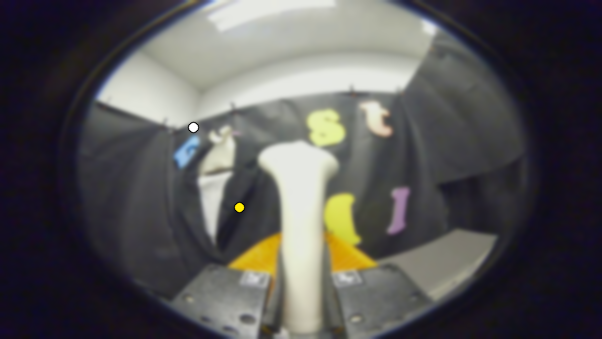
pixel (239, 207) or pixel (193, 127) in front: pixel (239, 207)
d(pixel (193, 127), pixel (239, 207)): 41.5 inches
